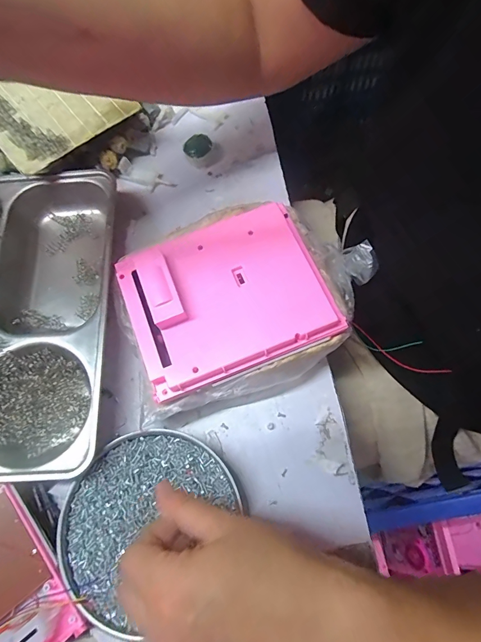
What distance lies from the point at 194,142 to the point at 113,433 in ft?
1.008

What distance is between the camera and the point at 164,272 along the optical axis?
0.965ft

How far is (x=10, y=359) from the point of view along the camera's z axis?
311 mm

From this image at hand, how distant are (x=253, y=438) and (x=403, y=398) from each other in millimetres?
162

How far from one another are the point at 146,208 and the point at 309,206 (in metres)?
0.215

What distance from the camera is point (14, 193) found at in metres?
0.372

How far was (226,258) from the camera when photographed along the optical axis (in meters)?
0.307

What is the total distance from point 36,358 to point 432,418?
37.2 centimetres

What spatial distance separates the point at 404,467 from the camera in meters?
0.378

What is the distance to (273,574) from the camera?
0.193 metres

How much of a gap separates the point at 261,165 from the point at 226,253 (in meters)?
0.152

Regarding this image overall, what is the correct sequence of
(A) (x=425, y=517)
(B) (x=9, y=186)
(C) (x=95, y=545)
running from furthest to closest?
(A) (x=425, y=517) > (B) (x=9, y=186) > (C) (x=95, y=545)

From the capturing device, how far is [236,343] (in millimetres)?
286

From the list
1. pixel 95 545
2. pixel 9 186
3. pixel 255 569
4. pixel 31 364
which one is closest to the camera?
pixel 255 569

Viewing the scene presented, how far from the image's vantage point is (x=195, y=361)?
0.921ft

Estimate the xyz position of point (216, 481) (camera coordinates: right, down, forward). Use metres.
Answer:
(-0.019, 0.127, 0.292)

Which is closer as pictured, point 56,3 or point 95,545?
point 56,3

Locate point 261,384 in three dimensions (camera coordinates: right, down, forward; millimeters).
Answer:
(17, 51, 300)

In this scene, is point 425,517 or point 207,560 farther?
point 425,517

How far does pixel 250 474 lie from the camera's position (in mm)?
306

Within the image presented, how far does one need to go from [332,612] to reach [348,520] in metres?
0.115

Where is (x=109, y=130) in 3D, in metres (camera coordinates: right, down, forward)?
(-0.133, -0.193, 0.375)
